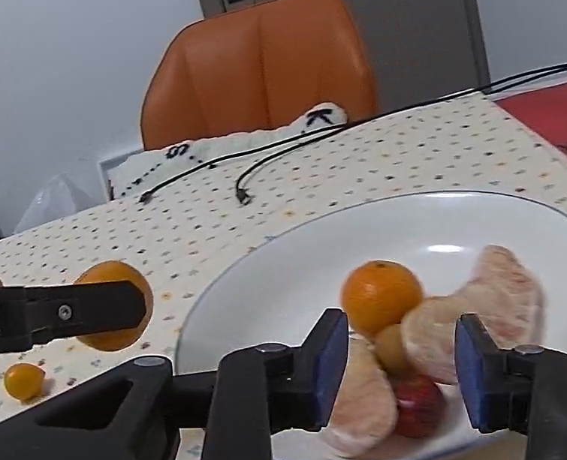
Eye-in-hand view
From the viewpoint of this photo, pixel (398, 310) is 262 millimetres away.
From the viewpoint of this photo, pixel (184, 190) is 626 millimetres away.
From the viewpoint of this photo, pixel (131, 47) is 1766 millimetres away.
From the viewpoint of this photo, pixel (0, 306) is 153 millimetres away.
